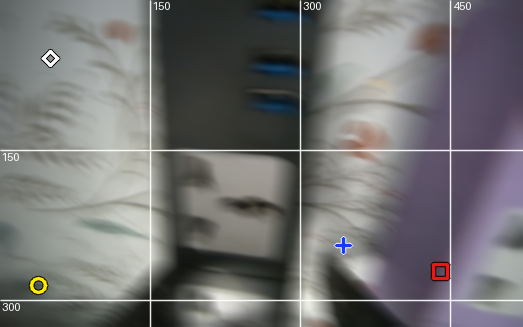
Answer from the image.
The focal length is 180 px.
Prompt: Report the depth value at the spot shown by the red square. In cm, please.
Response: 6.4 centimeters

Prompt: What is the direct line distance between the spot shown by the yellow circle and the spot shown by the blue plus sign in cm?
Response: 19.2 centimeters

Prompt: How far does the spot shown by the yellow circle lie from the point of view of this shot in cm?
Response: 12.0 centimeters

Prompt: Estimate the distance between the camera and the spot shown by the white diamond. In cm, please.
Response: 8.2 centimeters

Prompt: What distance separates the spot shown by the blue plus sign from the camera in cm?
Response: 9.0 centimeters

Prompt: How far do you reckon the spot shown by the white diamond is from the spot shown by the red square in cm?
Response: 17.6 centimeters

